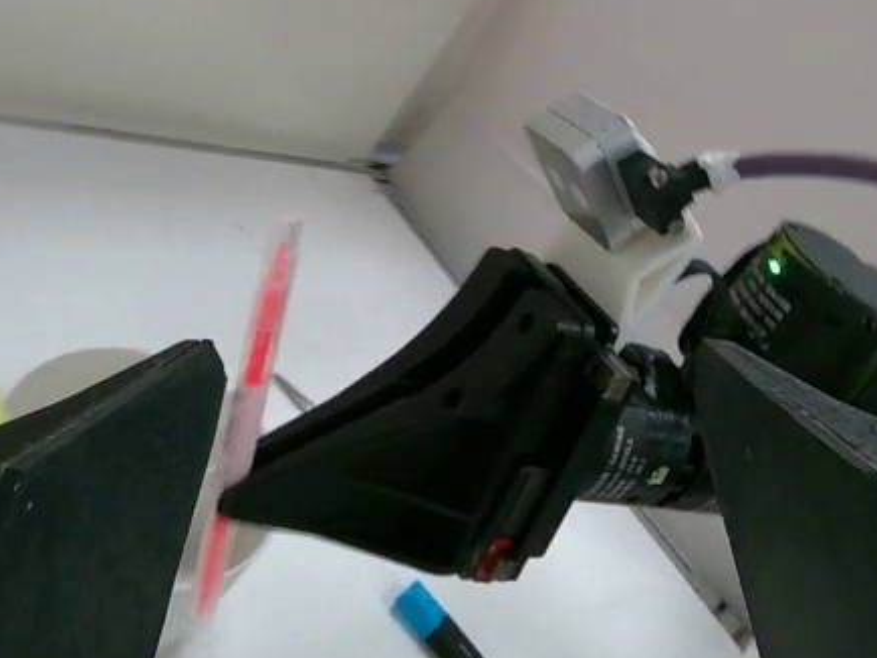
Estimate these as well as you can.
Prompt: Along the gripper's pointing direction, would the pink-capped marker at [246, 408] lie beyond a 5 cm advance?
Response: no

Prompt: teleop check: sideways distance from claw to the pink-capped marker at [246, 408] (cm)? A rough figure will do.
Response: 6 left

